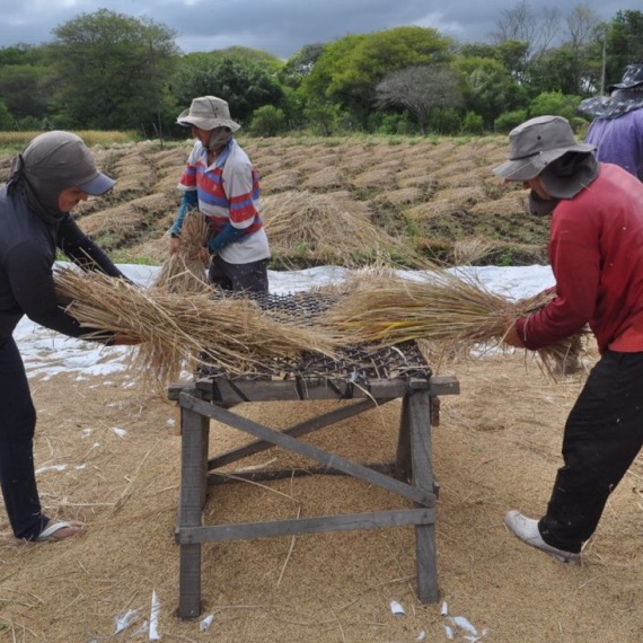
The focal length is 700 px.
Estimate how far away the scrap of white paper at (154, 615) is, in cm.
219.1
